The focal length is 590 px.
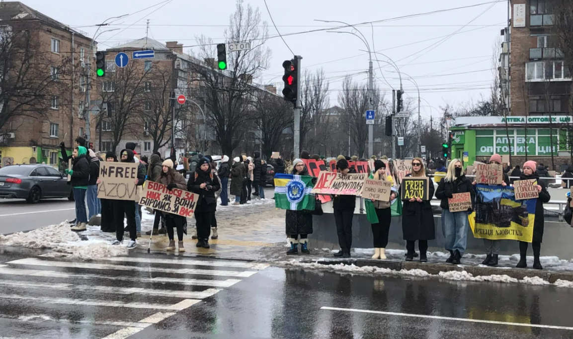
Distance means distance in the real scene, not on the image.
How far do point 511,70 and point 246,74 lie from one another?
24377 mm

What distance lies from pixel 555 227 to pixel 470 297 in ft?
12.0

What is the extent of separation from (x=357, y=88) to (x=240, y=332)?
61.0 m

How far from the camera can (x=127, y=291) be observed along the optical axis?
322 inches

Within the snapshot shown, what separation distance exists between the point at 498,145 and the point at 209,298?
44236 mm

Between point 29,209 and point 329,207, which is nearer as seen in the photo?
point 329,207

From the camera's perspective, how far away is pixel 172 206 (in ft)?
37.9

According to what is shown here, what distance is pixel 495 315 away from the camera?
23.7 feet

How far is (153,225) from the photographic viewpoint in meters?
13.1

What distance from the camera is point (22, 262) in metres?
10.4

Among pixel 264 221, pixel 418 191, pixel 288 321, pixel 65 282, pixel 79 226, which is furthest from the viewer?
pixel 264 221

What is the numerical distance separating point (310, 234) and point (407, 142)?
56258 millimetres

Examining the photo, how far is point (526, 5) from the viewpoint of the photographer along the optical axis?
175 feet

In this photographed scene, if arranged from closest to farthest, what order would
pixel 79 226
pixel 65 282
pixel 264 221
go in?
pixel 65 282 → pixel 79 226 → pixel 264 221

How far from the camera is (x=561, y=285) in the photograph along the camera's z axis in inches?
361

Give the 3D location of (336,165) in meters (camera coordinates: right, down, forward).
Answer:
(0.99, -0.07, 11.67)

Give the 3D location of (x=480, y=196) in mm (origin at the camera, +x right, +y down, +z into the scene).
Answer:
(3583, 501, 10922)

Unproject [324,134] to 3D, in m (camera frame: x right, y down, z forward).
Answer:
(4.44, -4.06, 69.50)

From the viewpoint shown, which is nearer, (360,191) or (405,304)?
(405,304)

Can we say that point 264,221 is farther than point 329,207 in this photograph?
Yes

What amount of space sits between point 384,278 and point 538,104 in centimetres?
4821

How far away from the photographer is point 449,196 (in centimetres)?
1041

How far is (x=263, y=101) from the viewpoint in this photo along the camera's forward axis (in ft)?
181
